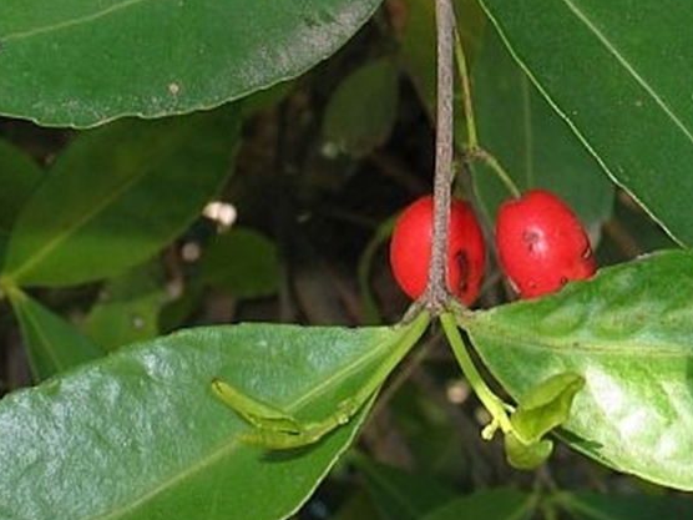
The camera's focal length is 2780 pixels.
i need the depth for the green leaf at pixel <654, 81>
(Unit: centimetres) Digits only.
35.9

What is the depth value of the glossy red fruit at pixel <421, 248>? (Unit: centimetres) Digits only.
35.5

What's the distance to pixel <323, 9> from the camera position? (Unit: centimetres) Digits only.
35.0

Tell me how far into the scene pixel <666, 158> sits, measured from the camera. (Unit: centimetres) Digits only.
35.5

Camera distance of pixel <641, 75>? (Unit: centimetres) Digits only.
35.9

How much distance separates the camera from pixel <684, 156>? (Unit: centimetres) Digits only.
35.6

